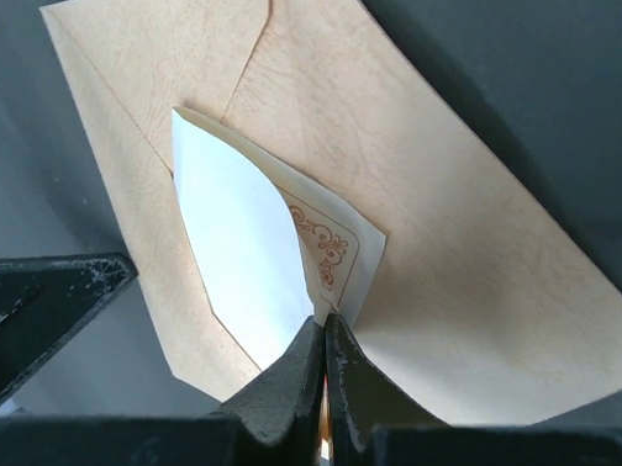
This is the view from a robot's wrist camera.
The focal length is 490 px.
Query: Along the viewing direction, how far away is the letter @ (246, 249)? Use mm. Tell me briefly.
Result: 157 millimeters or so.
Query: How far away does point (600, 194) sit from the point where this was shot? Use mm. Tell me briefly.
Result: Maybe 86 millimeters.
Query: Between point (96, 257) and point (621, 289), which is nearer the lens? Answer in a sentence.
Result: The closer one is point (621, 289).
Query: If you measured straight from the envelope @ (462, 243) to the letter @ (246, 249) with a ruler, what would you get? Use mm. Answer in a sentence.
Result: I'd say 73 millimeters.
